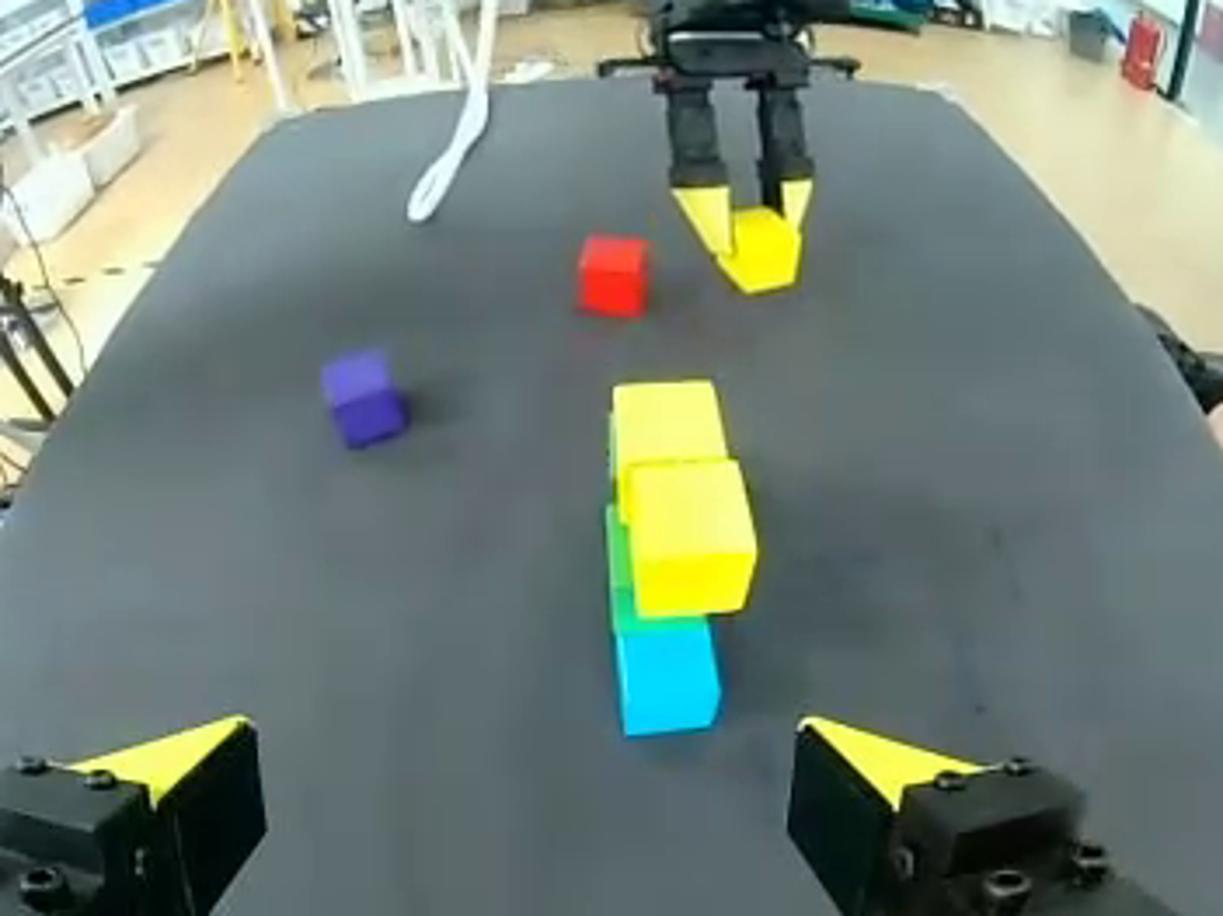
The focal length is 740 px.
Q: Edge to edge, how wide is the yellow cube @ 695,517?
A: roughly 3.1 cm
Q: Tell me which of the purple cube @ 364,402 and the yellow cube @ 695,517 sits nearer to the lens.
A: the yellow cube
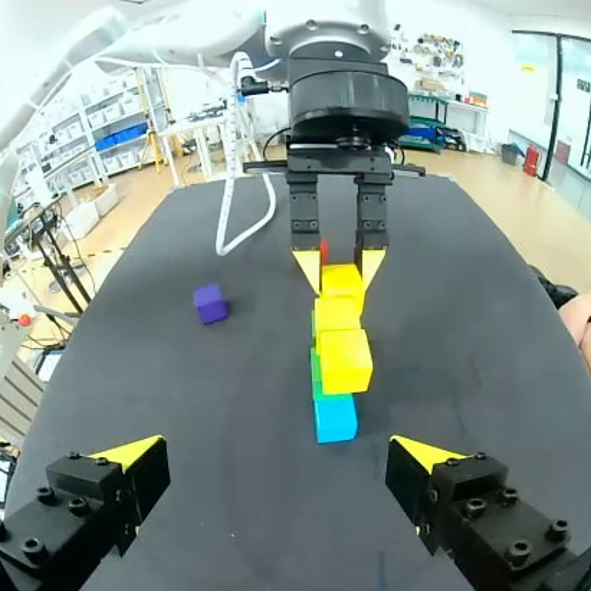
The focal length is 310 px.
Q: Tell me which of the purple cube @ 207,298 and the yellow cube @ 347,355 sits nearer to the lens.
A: the yellow cube
